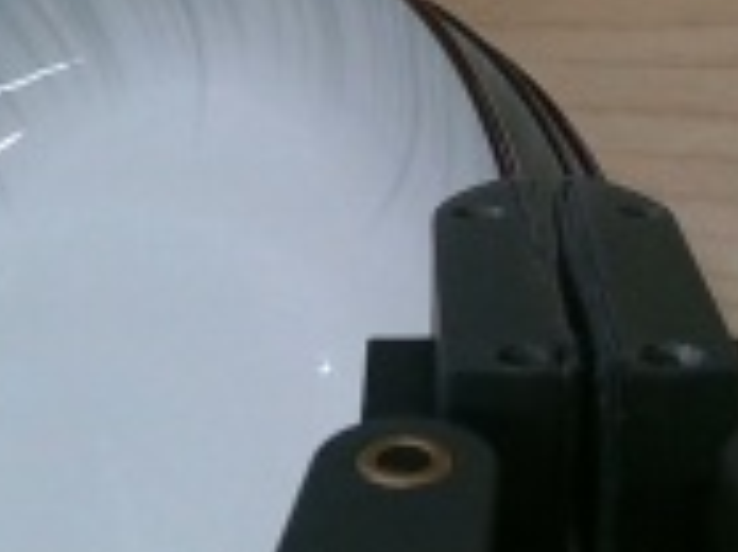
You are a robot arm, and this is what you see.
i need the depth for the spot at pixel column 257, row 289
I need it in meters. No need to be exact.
0.19 m
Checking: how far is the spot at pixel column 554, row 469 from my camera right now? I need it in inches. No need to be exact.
3 in
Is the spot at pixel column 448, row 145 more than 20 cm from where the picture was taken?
no
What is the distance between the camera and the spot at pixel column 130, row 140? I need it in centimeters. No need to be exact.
20 cm
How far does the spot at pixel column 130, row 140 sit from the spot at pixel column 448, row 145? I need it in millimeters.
70 mm
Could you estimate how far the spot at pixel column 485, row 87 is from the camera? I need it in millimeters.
132 mm
